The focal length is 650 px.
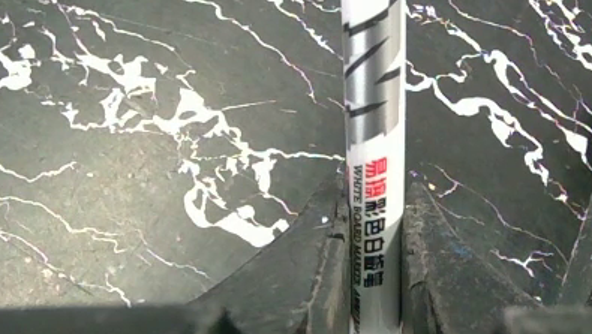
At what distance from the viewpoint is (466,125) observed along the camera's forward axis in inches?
15.77

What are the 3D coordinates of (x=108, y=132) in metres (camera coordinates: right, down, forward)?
(-0.091, -0.018, 0.334)

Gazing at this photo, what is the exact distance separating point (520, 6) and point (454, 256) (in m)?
0.399

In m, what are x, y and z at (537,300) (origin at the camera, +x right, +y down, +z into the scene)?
(0.144, 0.080, 0.377)

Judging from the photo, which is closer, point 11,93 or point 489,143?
point 11,93

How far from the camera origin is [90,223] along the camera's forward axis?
318mm

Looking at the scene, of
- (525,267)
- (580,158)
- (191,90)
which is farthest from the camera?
(580,158)

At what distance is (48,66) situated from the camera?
33.5cm

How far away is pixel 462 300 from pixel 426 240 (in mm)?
24

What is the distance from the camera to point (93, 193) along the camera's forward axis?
32.3 centimetres

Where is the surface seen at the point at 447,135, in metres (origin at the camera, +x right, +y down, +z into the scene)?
(0.094, -0.019, 0.393)

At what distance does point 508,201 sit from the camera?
1.287 ft

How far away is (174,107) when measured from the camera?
34.8 centimetres

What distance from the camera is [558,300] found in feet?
1.258

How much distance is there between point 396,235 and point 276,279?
0.033m

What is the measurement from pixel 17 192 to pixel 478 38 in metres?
0.290

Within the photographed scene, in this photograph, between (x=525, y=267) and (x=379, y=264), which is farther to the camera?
(x=525, y=267)

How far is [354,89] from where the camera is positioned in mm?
102

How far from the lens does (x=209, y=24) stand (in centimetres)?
36.9

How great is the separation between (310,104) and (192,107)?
2.61 inches

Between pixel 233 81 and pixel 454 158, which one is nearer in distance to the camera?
pixel 233 81

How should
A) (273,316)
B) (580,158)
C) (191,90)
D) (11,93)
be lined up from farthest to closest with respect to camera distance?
(580,158), (191,90), (11,93), (273,316)

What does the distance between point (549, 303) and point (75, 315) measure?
386 mm
